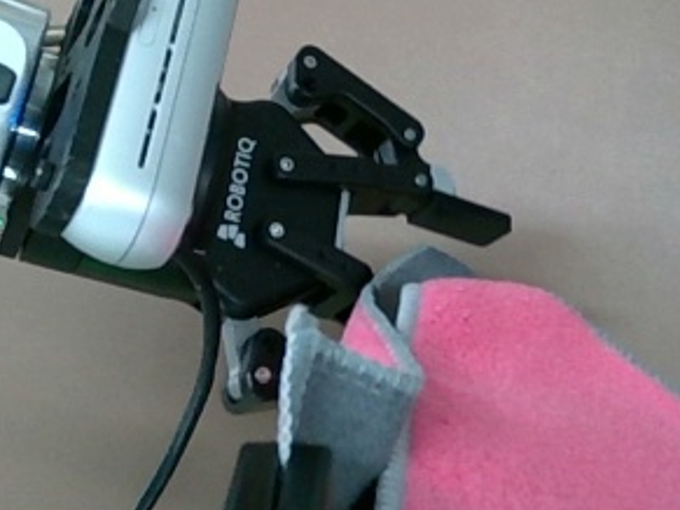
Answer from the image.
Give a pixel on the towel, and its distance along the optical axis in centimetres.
(554, 450), 20 cm
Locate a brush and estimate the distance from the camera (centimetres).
brush not found
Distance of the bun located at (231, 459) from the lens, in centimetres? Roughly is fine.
no bun in view
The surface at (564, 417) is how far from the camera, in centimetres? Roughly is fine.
21
